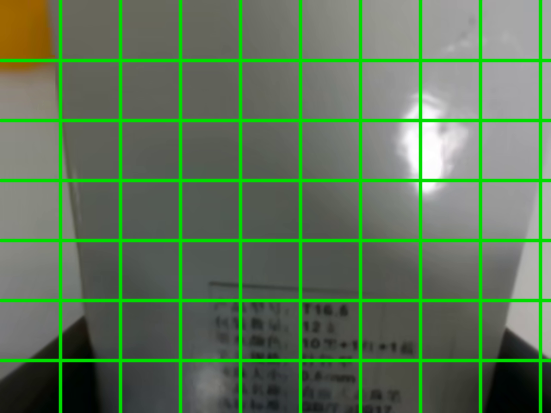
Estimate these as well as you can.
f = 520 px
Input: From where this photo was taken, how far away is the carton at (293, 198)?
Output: 7.6 cm.
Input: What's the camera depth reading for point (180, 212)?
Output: 7.7 cm.
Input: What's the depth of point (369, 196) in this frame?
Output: 7.6 cm.
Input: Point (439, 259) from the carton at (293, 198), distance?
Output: 2.4 cm.
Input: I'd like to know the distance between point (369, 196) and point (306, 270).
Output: 1.5 cm.
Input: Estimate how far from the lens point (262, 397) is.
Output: 8.0 cm.
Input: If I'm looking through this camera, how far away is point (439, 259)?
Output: 7.7 cm.
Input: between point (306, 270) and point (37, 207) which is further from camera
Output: Point (37, 207).
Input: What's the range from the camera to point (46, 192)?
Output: 33.6 cm.
